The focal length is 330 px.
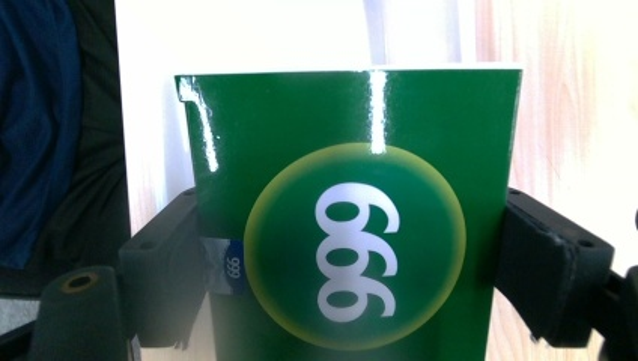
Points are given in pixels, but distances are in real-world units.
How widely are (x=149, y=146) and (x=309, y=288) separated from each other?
0.884ft

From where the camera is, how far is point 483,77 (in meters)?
0.071

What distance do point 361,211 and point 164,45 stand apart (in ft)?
0.956

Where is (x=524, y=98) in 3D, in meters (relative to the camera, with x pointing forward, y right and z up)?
(0.300, 0.191, 0.077)

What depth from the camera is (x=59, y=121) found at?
13.20 inches

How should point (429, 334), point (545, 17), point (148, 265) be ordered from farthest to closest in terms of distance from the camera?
point (545, 17) > point (429, 334) > point (148, 265)

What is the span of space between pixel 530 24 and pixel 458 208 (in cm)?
30.8

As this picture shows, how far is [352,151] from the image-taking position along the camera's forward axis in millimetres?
75

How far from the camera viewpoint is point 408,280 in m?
0.081

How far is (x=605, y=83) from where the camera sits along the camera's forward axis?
0.990 ft

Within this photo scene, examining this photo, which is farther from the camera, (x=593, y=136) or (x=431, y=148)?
(x=593, y=136)

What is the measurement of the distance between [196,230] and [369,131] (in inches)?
1.95

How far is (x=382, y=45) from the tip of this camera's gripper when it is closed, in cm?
22.9

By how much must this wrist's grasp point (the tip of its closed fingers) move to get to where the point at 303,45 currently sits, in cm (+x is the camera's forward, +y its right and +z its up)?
(18.0, -2.2, 13.0)

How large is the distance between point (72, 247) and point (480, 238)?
433mm

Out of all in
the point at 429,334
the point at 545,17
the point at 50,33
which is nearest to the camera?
the point at 429,334

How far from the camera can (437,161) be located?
0.076 m

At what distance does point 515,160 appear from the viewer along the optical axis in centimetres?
30.4

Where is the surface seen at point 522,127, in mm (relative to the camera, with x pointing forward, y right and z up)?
(302, 191, 51)

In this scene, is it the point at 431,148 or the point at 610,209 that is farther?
the point at 610,209

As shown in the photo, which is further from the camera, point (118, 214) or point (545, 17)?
point (118, 214)

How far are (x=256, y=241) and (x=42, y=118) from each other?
363mm

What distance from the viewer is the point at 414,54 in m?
0.295

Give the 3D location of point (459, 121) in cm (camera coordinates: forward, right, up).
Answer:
(7.4, 3.2, 1.4)

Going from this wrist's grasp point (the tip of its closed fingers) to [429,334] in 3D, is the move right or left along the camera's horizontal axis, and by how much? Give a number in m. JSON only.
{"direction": "right", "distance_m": 0.021}

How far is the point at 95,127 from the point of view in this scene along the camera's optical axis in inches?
14.00

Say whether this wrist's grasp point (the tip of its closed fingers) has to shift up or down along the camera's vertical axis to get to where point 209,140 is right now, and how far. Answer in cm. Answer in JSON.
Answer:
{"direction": "up", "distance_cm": 1.8}
